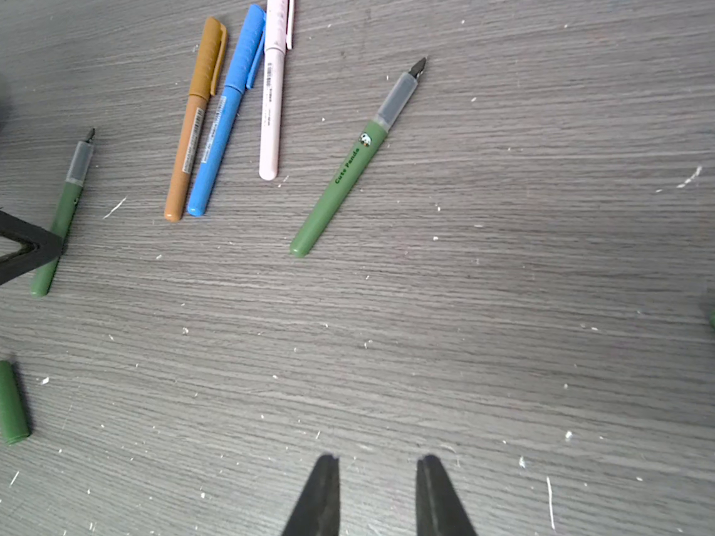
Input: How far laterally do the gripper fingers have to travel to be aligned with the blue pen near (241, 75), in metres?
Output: left by 0.098 metres
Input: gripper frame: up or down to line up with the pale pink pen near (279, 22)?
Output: up
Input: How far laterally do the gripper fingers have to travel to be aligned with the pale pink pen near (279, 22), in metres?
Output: left by 0.072 metres
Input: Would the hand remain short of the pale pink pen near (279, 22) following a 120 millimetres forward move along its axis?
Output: yes
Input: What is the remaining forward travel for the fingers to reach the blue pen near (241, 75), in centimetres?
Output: about 23.2 centimetres
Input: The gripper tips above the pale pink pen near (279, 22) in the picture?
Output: no
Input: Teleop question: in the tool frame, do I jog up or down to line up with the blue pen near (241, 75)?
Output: up
